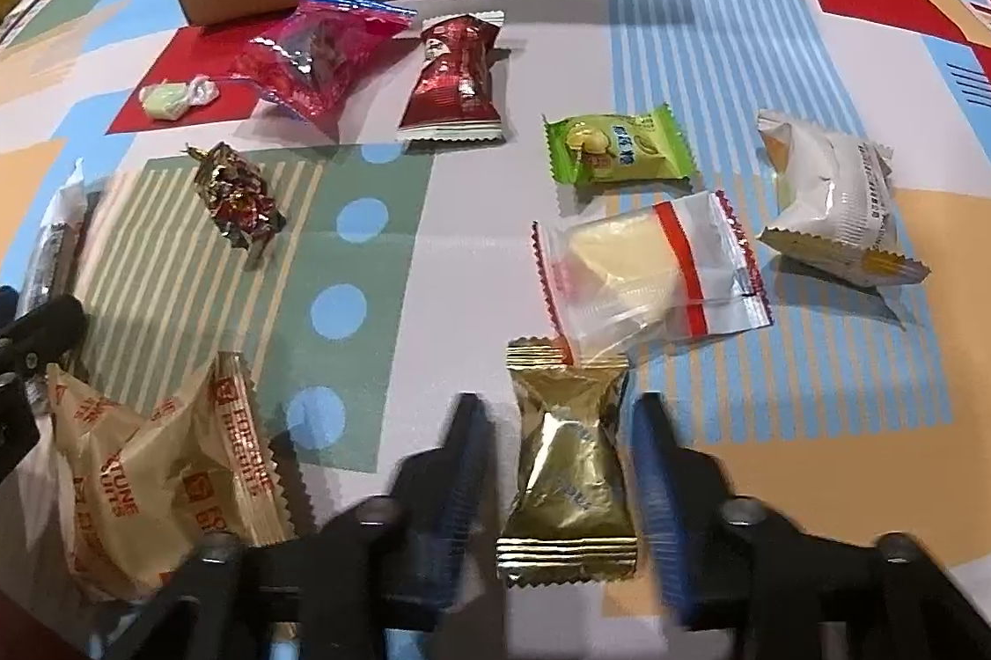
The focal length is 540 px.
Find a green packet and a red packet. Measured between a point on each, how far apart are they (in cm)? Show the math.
Green packet: at (617, 146), depth ≈ 15.5 cm
Red packet: at (456, 80), depth ≈ 16.7 cm
Difference across the image ≈ 5.6 cm
Depth difference = 16.7 − 15.5 = 1.2 cm
Total distance = √(difference across the image² + depth difference²) = √(5.6² + 1.2²) = 5.7 cm
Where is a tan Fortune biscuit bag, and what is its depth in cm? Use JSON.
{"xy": [146, 494], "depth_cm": 7.8}
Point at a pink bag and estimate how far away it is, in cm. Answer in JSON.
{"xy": [313, 58], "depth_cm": 17.1}
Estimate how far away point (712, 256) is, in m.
0.144
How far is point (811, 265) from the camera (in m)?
0.140
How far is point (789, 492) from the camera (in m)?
0.114
